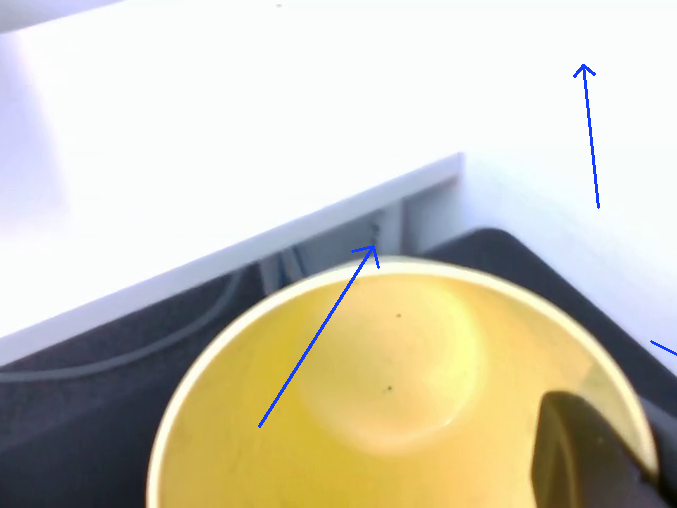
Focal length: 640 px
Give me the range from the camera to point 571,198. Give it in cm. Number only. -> 53.3
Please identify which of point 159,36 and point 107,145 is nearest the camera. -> point 107,145
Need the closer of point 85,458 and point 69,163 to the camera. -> point 85,458
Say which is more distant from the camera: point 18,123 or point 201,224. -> point 18,123
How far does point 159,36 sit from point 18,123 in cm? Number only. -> 20.2
